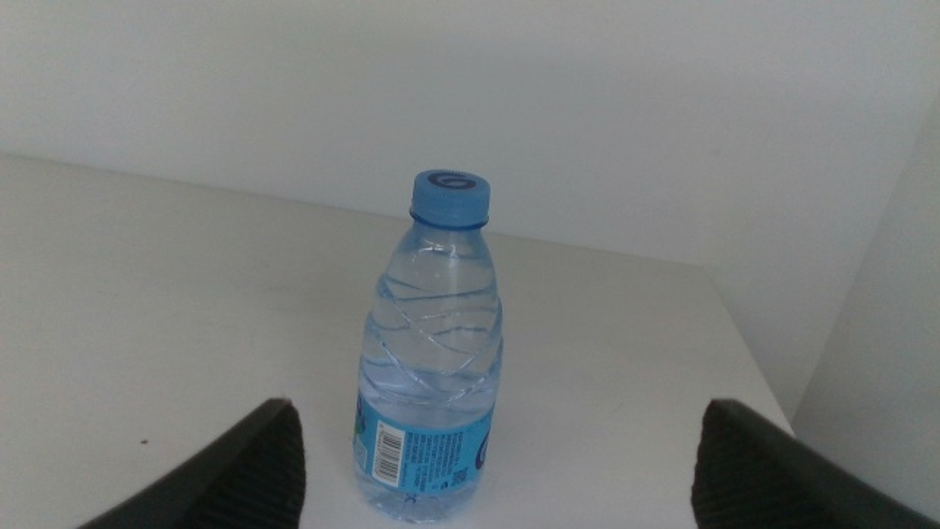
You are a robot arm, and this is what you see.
<question>Determine the axial distance between the fingertips and the blue cap near <451, 191>. Give it in centimeters.</question>
<answer>15.8 centimetres</answer>
<question>In this image, is the bottle near <432, 340> less than 7.2 centimetres from the tips of the fingers?</question>
<answer>no</answer>
<question>So is the blue cap near <451, 191> left of the fingers, or right of them?</question>
<answer>left</answer>
